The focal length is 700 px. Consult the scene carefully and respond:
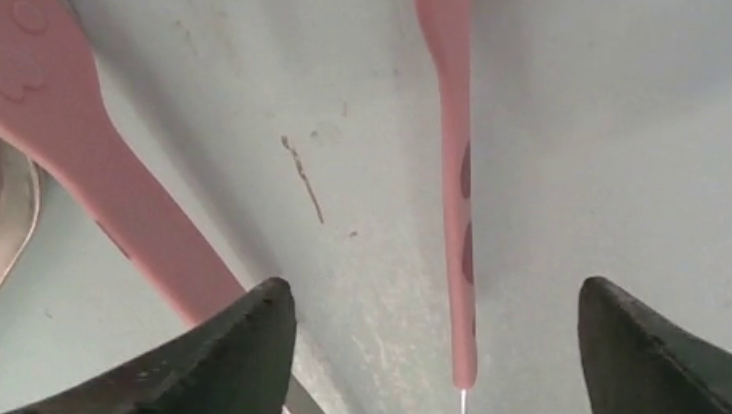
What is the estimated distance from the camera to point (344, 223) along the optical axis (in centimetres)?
18.6

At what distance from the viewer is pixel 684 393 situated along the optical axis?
0.081 m

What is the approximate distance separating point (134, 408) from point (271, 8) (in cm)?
10.8

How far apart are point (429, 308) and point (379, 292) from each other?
0.015 meters

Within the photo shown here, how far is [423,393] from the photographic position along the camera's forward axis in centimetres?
20.7

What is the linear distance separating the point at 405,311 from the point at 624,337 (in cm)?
9.4

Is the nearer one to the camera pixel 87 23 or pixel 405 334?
pixel 87 23

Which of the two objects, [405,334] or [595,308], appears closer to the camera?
[595,308]

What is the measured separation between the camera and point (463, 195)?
17.5cm

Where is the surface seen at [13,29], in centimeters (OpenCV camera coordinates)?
(-7.7, -3.9, 16.0)

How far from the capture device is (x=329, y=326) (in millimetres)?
203

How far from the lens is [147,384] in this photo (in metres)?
0.093

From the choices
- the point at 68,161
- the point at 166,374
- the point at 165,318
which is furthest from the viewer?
the point at 165,318

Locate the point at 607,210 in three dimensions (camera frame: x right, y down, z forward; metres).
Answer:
(0.061, 0.001, 0.170)

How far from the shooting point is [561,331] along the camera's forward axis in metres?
0.189

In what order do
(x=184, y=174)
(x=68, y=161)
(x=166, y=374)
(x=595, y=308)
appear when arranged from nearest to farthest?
(x=166, y=374) → (x=595, y=308) → (x=68, y=161) → (x=184, y=174)

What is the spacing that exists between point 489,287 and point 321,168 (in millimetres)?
55

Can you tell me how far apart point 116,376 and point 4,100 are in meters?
0.084

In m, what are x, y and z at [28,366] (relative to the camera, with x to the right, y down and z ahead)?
(-0.107, 0.051, 0.231)

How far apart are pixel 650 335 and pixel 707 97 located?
0.078m

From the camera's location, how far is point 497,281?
0.606ft

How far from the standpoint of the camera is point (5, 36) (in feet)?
0.520
